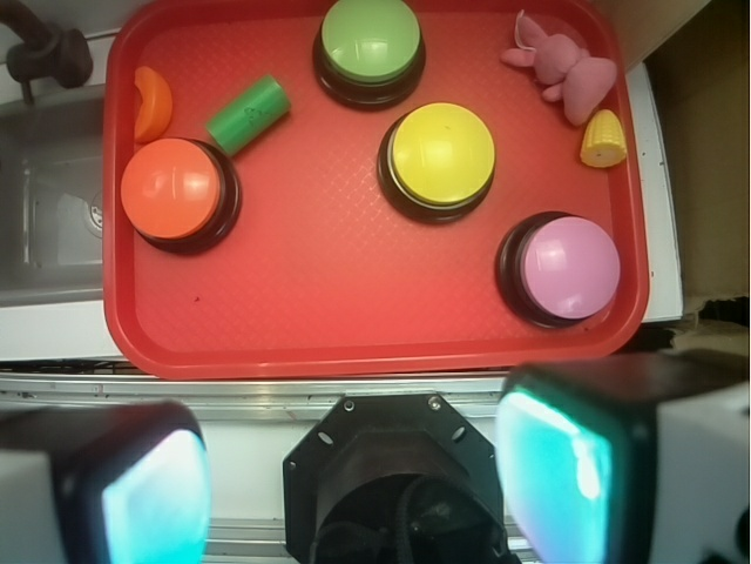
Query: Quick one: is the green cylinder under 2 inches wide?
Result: Yes
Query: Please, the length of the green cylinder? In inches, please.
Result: 2.5
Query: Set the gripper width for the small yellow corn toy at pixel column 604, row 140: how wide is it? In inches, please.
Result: 1.3
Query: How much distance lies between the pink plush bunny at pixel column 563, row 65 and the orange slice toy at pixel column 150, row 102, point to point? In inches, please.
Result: 12.6
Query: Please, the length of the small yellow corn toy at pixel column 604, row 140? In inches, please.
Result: 1.8
